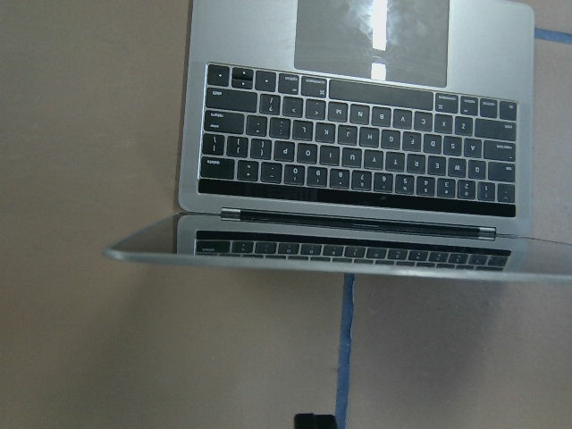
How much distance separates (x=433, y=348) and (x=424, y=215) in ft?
0.378

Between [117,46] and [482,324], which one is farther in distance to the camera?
[482,324]

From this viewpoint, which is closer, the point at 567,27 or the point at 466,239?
the point at 466,239

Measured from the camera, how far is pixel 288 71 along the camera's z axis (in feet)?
1.131

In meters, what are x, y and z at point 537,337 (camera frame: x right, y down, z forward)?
(0.228, 0.109, 0.376)

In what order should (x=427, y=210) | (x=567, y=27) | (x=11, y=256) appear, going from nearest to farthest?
(x=11, y=256) < (x=427, y=210) < (x=567, y=27)

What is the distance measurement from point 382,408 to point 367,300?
0.092m

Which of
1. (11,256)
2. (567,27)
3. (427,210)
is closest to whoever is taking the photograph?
(11,256)

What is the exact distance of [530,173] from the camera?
1.227 feet

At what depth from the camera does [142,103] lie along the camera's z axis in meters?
0.332

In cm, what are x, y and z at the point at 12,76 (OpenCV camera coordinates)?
(-21.1, -10.8, 31.8)

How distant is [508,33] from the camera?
0.377 metres

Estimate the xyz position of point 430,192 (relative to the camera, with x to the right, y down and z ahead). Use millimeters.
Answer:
(124, -21, 358)

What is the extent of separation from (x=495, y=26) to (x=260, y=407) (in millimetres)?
391

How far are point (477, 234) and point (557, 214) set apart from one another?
0.295 feet

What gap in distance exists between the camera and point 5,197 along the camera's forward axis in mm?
314

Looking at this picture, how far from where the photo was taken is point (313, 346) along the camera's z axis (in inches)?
13.55

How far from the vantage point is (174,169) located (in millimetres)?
334

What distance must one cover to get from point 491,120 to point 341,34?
153 mm

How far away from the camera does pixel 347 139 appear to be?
1.145 feet

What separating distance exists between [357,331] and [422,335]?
5.9 centimetres

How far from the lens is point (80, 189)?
12.68 inches

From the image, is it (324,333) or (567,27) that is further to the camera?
(567,27)
